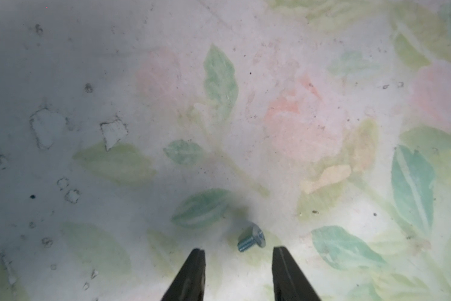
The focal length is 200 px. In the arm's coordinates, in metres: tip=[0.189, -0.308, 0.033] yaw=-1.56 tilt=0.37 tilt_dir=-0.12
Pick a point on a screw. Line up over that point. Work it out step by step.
Screw: pixel (256, 238)
Where the gripper would land: (238, 222)
Gap right in the picture ≈ 0.011 m
Gap up in the picture ≈ -0.009 m
Picture right, in the arm's axes = (cos(yaw), sin(yaw)) = (cos(-1.56), sin(-1.56)) = (0.011, -1.000)
Picture up, in the arm's axes = (-sin(yaw), cos(yaw)) = (1.000, 0.011)
Move = gap right × picture right + gap up × picture up = 0.011 × (0.011, -1.000) + (-0.009) × (1.000, 0.011) = (-0.009, -0.011) m
Target = tip + move = (0.189, -0.308) + (-0.009, -0.011) = (0.180, -0.319) m
Length of the move = √((-0.009)² + (-0.011)²) = 0.014 m
Already lined up (within 0.02 m)? 0.014 < 0.02, so yes
